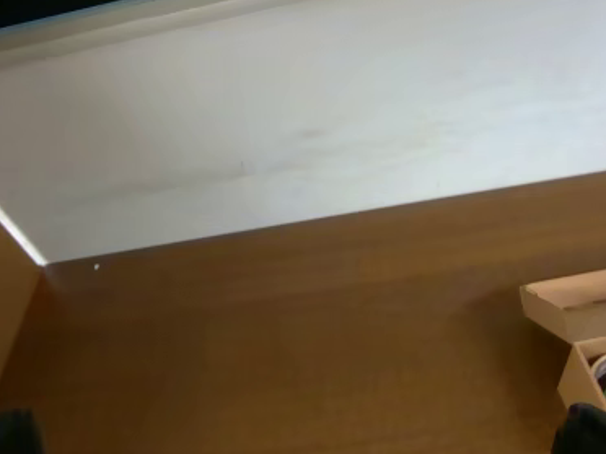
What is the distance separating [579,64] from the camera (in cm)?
70.5

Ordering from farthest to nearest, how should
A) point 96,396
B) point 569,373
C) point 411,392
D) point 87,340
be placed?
point 87,340
point 96,396
point 411,392
point 569,373

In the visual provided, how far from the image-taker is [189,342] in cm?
76.3

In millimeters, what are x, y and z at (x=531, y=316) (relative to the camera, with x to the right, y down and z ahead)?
(287, 112, 654)

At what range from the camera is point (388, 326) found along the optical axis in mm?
717

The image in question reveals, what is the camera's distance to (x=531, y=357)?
64.6 centimetres

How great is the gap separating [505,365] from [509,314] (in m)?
0.076

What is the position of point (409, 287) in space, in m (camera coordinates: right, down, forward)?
(0.153, 0.087, 0.755)

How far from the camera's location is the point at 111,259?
3.010ft

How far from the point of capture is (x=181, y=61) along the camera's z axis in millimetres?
680

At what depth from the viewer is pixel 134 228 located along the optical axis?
0.889 metres

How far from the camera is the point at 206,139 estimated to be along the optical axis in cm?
76.6

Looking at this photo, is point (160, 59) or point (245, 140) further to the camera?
point (245, 140)

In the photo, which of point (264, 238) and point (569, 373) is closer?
point (569, 373)

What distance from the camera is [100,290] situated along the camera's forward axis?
86.9 centimetres

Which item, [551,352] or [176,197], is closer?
[551,352]

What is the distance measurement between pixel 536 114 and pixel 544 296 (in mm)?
270

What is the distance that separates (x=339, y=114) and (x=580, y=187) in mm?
404

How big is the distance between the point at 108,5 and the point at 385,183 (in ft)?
1.507

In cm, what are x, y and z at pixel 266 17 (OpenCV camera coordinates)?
(-4.4, -25.2, 64.3)

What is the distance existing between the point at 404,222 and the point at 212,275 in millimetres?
319

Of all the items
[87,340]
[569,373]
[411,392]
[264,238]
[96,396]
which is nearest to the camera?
[569,373]

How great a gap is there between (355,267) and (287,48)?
32.9cm
